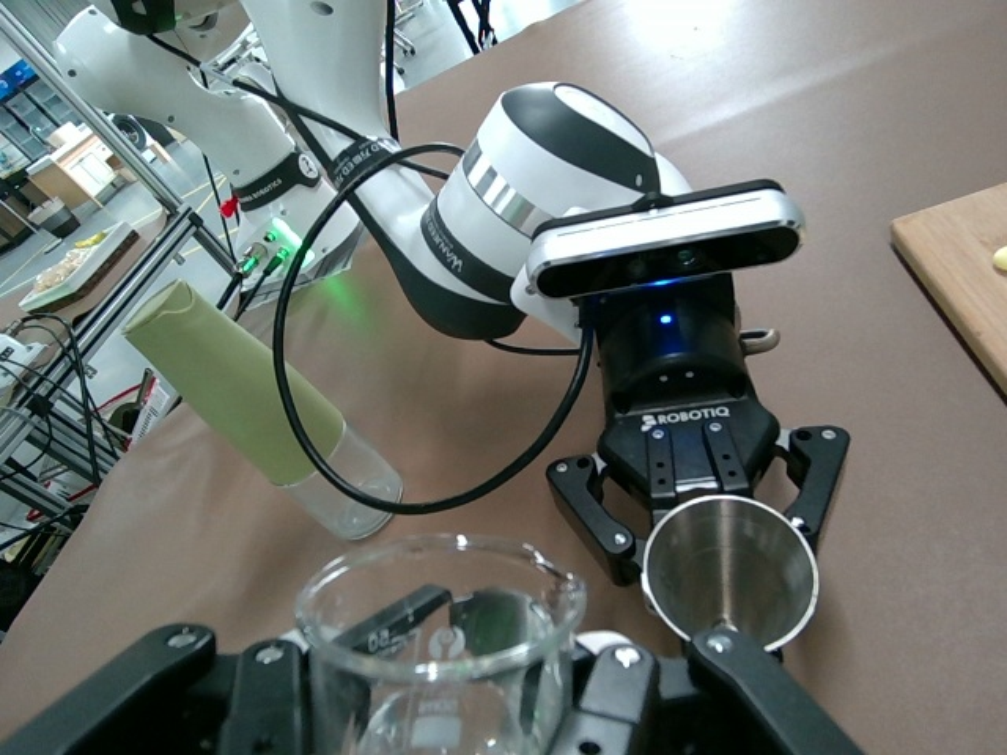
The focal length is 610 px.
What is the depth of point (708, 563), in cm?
23.9
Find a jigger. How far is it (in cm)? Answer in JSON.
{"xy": [729, 565], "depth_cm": 23.6}
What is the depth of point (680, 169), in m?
0.66
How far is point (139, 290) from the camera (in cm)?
154.3
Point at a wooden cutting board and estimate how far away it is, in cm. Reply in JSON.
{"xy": [949, 243], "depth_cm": 40.3}
